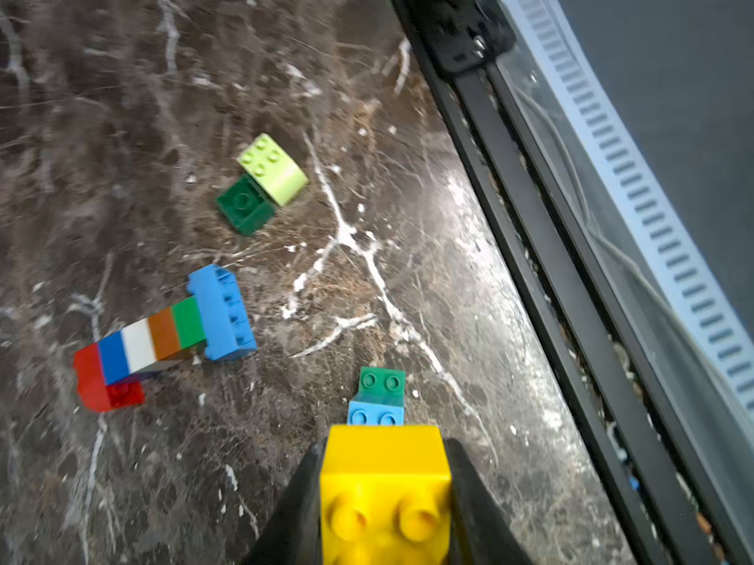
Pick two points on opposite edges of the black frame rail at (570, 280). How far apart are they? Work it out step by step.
Physical size ≈ 6.2 cm
Edges: (523, 302), (600, 267)
Apparent size = √((600 − 523)² + (302 − 267)²) = 85 px
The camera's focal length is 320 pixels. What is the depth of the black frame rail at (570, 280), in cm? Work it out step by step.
Depth = focal length × physical size ÷ apparent size = 320 × 6.2 ÷ 85 = 23.3 cm
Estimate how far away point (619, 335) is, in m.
0.231
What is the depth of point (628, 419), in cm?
22.0
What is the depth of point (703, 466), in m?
0.210
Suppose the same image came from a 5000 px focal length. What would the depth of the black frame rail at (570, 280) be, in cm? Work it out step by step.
Depth = focal length × physical size ÷ apparent size = 5000 × 6.2 ÷ 85 = 364.7 cm
